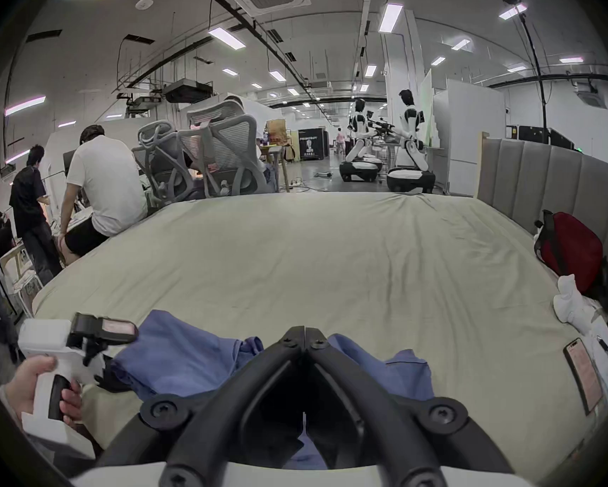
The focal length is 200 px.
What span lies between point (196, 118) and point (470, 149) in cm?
319.8

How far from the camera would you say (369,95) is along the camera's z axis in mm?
5739

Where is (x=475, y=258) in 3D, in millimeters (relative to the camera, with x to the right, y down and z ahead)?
(425, 39, 380)

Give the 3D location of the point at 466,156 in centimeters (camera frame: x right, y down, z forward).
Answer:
(230.4, -122.9, 204.6)

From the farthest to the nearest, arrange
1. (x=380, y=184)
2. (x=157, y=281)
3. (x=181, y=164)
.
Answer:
1. (x=380, y=184)
2. (x=181, y=164)
3. (x=157, y=281)

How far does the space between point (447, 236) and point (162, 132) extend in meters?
1.91

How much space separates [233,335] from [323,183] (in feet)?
11.37

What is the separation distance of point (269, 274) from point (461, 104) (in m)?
3.23

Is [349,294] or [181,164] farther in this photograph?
[181,164]

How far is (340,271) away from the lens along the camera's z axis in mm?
409

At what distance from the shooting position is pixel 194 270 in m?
0.45

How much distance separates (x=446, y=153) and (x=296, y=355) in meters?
3.33

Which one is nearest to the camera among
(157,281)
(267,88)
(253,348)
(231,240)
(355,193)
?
(253,348)

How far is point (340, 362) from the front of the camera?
0.241ft

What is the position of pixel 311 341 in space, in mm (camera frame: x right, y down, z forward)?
(4, 49, 92)

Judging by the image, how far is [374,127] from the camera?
8.696 ft

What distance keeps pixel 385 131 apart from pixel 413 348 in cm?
310.7

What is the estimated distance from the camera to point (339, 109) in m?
6.08

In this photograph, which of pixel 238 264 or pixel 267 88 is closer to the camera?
pixel 238 264

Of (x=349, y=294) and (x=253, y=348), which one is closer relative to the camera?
(x=253, y=348)

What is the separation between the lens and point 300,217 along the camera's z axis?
702mm

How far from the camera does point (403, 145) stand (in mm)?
2448

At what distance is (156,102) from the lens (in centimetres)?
456.2
